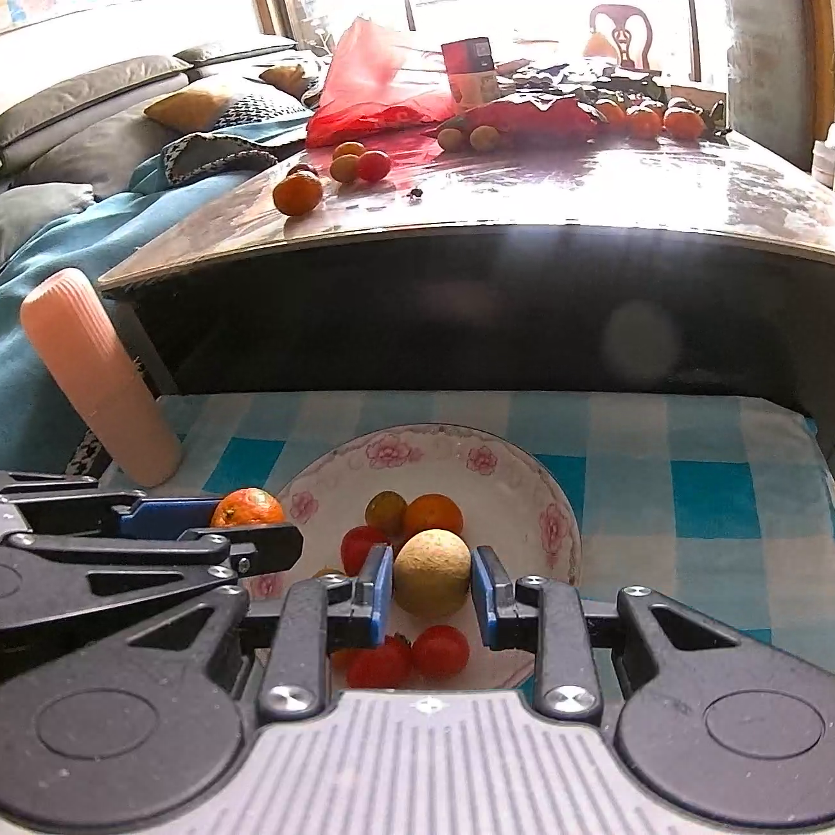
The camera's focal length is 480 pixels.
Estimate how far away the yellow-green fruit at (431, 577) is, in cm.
14.6
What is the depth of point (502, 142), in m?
0.373
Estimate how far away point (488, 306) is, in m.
0.286
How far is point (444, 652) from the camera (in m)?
0.202
